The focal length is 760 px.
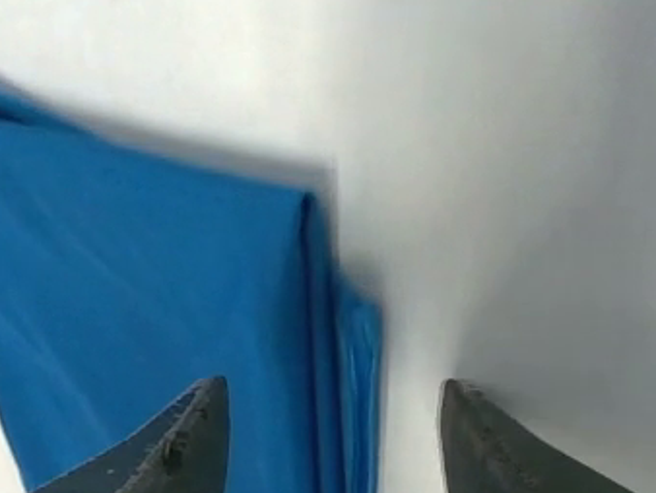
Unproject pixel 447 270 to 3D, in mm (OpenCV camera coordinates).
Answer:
(24, 4, 155)

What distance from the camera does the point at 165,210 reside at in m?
0.200

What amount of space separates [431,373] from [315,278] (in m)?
0.033

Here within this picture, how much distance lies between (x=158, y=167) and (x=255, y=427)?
7.2 centimetres

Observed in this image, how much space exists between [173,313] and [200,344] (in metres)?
0.013

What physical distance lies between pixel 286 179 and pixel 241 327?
0.039 m

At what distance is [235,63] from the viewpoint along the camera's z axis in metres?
0.176

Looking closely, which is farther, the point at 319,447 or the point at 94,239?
the point at 94,239

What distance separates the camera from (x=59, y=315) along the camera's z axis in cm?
26.7

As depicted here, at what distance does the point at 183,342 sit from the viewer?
218 millimetres

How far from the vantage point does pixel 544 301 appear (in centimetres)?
14.1

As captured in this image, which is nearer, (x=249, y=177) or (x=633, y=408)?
(x=633, y=408)

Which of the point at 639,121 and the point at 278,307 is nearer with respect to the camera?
the point at 639,121

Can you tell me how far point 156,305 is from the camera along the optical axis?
0.221 metres

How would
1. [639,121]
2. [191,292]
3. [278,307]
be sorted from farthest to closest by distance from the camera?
[191,292] → [278,307] → [639,121]

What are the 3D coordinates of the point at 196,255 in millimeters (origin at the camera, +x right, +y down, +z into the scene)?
(-34, 2, 197)

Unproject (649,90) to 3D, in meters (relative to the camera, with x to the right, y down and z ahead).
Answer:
(0.048, -0.024, 0.116)

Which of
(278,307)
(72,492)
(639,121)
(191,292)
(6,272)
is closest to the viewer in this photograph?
(72,492)

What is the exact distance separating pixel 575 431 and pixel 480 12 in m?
0.080

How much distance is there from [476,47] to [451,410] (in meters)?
0.065

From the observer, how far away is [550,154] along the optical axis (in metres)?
0.131

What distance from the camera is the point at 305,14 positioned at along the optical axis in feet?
0.514

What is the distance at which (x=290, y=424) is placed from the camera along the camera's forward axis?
18.5 centimetres
